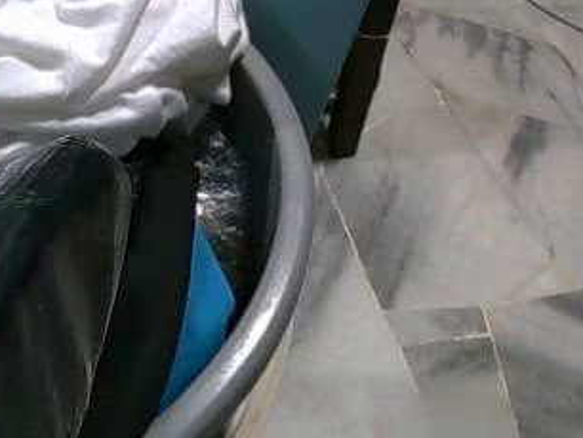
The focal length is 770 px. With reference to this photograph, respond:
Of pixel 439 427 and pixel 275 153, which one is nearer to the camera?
pixel 275 153

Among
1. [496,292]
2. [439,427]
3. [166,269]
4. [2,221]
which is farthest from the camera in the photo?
[496,292]

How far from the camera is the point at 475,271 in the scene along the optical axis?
1.058 meters

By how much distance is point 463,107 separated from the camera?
1259 millimetres

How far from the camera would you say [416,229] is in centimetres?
109.1

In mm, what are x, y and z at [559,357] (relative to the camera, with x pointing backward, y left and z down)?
(-995, -351, 180)

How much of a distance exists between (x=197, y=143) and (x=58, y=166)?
28.3 cm

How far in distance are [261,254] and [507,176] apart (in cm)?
91.4

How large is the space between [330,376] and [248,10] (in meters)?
0.595

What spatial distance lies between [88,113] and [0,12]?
0.187 ft

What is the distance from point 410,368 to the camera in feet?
3.148

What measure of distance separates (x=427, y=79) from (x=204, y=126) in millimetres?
979

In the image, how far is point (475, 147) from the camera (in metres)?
1.206

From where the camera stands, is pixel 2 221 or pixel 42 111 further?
pixel 42 111

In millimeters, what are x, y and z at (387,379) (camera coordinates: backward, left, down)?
(-948, -120, 197)

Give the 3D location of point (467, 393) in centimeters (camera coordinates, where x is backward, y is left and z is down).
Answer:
(-95.0, -22.0, 21.5)

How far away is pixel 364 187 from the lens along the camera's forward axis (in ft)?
3.691

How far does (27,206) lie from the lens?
76mm

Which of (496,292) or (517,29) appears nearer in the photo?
(496,292)

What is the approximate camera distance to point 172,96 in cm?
32.4

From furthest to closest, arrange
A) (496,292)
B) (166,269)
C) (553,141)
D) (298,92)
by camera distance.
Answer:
(553,141) > (496,292) > (298,92) > (166,269)

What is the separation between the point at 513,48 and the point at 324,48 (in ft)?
3.361

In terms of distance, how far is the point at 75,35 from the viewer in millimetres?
313
